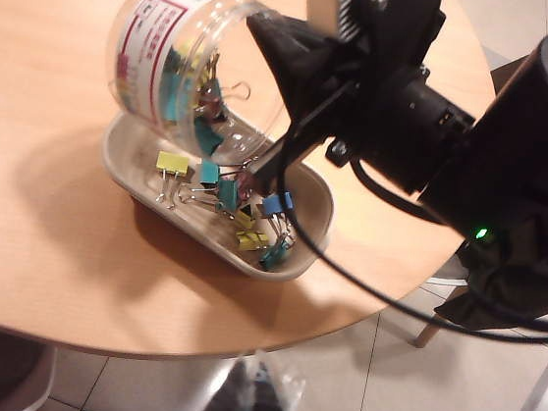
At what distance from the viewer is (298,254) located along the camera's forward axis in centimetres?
36.2

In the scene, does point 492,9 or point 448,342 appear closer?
point 448,342

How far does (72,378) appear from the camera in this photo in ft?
3.26

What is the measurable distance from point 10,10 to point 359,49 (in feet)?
1.18

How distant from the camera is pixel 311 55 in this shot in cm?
25.9

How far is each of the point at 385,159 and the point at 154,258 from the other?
0.20 metres

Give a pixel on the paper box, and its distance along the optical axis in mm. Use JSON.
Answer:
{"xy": [313, 218], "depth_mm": 380}

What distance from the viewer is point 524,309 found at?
25.2 centimetres

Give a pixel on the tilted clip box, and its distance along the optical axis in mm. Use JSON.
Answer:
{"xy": [179, 59], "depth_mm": 244}

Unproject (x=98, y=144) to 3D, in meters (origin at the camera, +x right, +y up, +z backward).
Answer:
(-0.149, 0.052, -0.385)

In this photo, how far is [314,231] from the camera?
37.0cm

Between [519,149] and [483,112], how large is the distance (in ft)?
1.37

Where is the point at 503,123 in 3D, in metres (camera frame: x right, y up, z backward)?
(0.102, 0.037, -0.195)

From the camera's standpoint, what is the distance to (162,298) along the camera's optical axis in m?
0.34

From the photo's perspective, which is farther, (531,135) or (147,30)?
(147,30)

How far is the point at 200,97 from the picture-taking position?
258 mm

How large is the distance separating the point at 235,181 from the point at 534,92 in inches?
9.65

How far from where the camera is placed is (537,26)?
210.9cm

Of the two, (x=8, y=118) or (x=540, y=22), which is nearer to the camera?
(x=8, y=118)
